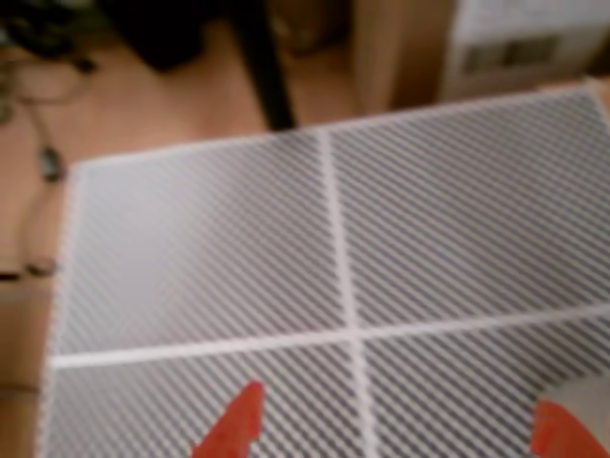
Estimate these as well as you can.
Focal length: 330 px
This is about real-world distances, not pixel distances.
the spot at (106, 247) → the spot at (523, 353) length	39.0 cm
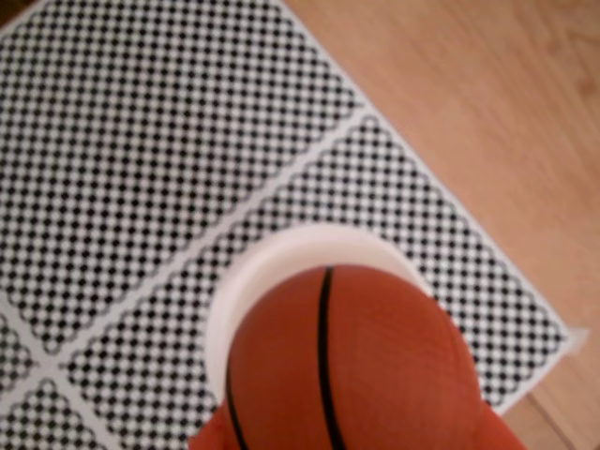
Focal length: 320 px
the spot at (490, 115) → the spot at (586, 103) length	7.4 cm
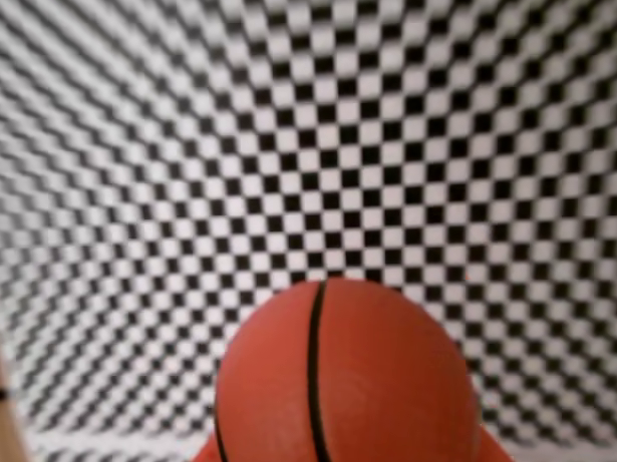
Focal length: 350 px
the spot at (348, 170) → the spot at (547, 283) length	8.4 cm
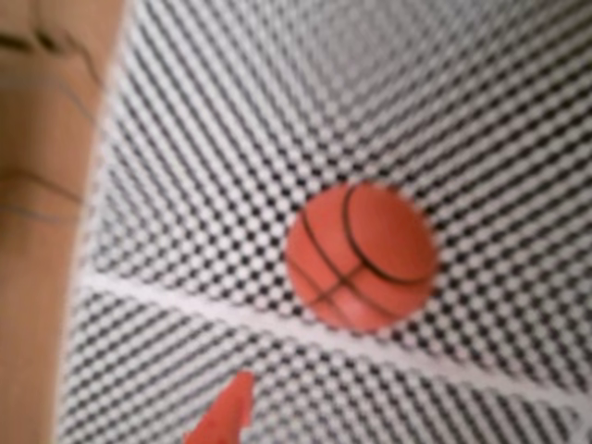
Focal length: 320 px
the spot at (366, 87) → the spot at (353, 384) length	16.9 cm
